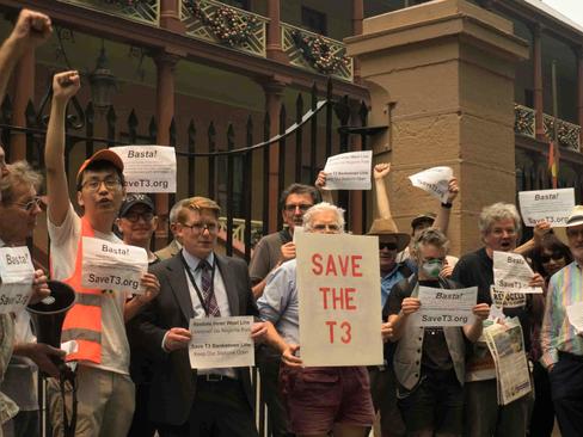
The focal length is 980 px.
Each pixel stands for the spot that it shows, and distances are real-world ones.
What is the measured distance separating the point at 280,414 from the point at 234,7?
47.3 feet

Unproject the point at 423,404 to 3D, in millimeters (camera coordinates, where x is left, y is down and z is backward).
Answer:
(-756, 1065, -5584)

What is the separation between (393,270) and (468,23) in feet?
6.74

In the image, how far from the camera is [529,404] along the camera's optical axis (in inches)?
252

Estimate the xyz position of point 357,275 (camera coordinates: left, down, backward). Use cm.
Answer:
(-34, 29, -502)

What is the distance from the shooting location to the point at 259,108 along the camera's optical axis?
71.1ft

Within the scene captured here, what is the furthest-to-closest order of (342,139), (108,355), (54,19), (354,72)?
(354,72)
(54,19)
(342,139)
(108,355)

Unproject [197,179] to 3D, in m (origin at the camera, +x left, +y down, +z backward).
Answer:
(1.73, -0.72, -18.11)

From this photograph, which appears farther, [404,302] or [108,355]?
[404,302]

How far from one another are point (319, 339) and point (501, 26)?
3.55 meters

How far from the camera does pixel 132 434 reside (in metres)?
4.97

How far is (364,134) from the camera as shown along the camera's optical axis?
7.18m

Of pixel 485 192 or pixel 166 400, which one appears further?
pixel 485 192

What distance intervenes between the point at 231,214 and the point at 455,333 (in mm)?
1536

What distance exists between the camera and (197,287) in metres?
4.96

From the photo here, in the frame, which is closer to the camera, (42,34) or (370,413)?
(42,34)

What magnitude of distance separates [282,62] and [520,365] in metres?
14.0

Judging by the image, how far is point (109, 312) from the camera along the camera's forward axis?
15.0ft

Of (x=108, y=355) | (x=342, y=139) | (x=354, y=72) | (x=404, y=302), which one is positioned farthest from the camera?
(x=354, y=72)

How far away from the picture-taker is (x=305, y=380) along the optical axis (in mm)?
5036

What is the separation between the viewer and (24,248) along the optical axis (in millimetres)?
3643

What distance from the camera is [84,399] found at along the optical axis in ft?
14.5

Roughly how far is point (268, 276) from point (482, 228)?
1.53 m
